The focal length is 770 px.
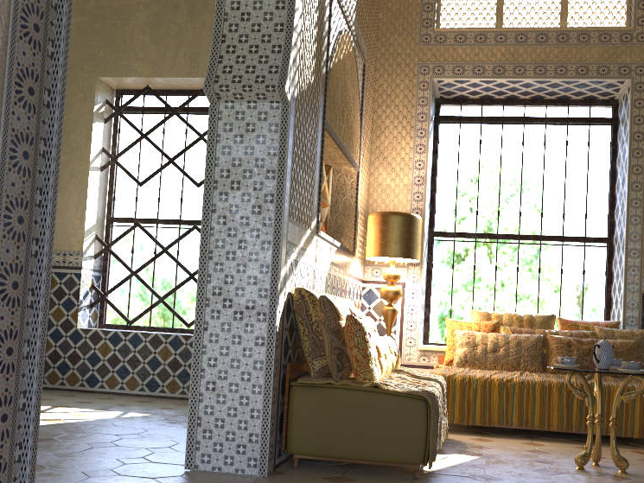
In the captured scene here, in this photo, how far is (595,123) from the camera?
11.8 metres

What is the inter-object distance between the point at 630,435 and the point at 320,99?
5461 millimetres

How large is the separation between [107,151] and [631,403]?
8.77 m

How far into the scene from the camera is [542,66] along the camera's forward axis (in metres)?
11.1

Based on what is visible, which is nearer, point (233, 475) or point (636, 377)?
point (233, 475)

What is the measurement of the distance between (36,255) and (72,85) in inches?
407

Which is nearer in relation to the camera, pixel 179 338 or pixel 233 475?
pixel 233 475

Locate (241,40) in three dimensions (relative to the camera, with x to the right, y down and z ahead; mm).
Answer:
(-675, -1695, 6580)

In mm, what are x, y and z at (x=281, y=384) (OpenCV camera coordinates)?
(-353, 1242, 6625)

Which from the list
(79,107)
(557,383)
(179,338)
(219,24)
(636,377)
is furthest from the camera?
(79,107)

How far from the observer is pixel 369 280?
36.8 feet

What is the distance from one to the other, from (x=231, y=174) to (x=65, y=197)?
6.69 m

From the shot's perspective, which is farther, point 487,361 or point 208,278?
point 487,361

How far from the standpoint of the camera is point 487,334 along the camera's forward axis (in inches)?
400

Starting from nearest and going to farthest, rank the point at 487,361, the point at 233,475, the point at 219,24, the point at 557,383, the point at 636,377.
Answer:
the point at 233,475 → the point at 219,24 → the point at 636,377 → the point at 557,383 → the point at 487,361

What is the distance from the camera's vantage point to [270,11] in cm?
658

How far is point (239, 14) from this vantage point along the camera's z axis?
6.63 meters

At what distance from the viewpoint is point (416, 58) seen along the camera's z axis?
11.5m

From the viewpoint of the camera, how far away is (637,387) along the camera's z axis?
9126 mm

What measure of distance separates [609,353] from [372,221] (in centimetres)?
385

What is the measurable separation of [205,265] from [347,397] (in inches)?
64.7

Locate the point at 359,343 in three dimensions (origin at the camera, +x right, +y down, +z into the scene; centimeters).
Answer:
(33, 89, 664)

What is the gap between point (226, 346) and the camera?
6.34 m
